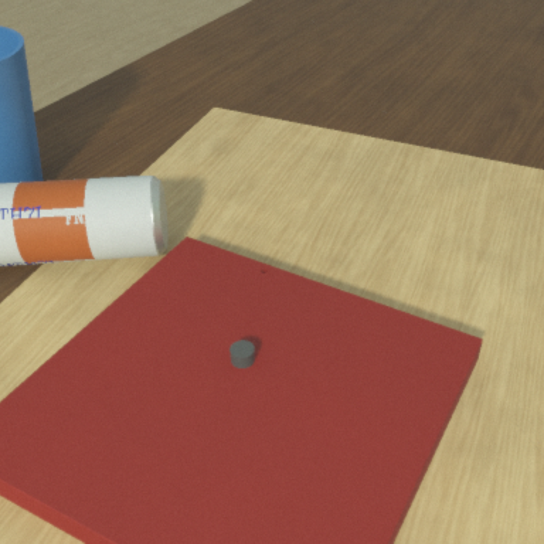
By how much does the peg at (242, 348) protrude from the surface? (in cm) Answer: 0.8
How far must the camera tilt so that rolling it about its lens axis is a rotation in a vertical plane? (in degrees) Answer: 39
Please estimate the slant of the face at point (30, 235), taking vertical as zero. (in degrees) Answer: 17
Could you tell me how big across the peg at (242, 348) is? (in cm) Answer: 1.3
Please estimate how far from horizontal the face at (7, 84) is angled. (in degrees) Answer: 83
